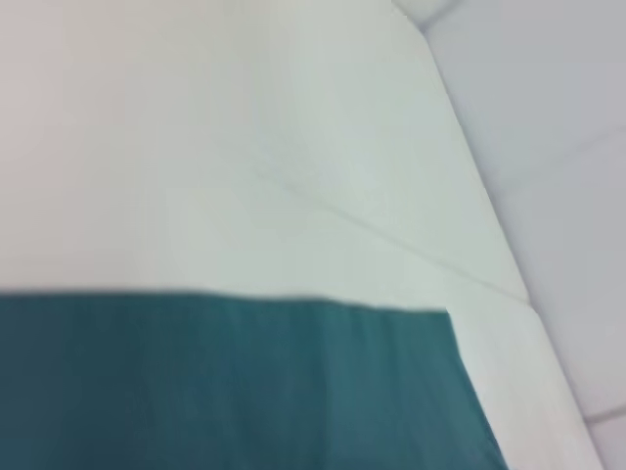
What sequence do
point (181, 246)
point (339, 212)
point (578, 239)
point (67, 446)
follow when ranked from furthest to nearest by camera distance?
point (578, 239) → point (339, 212) → point (181, 246) → point (67, 446)

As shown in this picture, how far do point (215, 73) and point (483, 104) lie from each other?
0.70 metres

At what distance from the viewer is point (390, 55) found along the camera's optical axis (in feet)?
3.16

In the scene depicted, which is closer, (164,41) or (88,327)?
(88,327)

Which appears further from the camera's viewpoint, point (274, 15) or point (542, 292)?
point (542, 292)

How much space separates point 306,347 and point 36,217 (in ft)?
0.67

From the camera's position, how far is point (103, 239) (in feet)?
1.09

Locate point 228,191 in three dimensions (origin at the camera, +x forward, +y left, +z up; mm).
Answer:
(443, 58, 35)

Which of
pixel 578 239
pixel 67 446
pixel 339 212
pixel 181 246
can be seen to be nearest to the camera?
pixel 67 446

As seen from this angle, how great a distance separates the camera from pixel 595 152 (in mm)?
933

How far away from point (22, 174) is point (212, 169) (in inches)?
6.01

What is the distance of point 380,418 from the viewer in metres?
0.46

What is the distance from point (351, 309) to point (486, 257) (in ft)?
1.40

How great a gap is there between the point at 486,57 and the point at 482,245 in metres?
0.41

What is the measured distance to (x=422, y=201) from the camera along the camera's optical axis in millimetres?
760

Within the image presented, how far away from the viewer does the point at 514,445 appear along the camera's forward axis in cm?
62.6

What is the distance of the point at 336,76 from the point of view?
0.73 meters

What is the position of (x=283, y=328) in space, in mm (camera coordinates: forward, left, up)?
(415, 16, -63)

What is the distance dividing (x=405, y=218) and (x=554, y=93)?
18.86 inches

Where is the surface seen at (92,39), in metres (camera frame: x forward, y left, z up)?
(0.405, 0.144, 0.134)

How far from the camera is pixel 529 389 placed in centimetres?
73.9

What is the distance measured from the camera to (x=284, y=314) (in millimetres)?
424

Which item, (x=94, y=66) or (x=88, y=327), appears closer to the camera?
(x=88, y=327)
